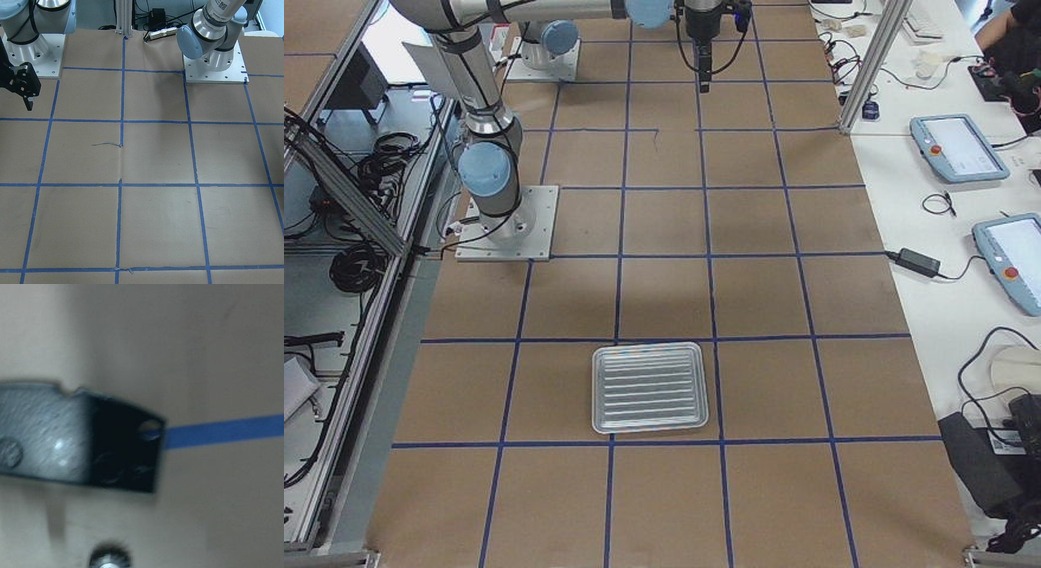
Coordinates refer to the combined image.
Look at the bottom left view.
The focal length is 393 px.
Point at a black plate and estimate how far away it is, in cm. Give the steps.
Position in the image: (59, 436)
Edges: (54, 481), (65, 391)
Size in pixels = sqrt((65 - 54)^2 + (481 - 391)^2) = 91 px
Physical size ≈ 3.9 cm
Distance = focal length * physical size / size in pixels = 393 * 3.9 / 91 = 16.8 cm
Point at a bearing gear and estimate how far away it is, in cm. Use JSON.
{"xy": [108, 567], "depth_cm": 18.8}
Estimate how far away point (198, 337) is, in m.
0.169
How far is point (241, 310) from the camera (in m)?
0.167
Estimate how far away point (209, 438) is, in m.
0.178
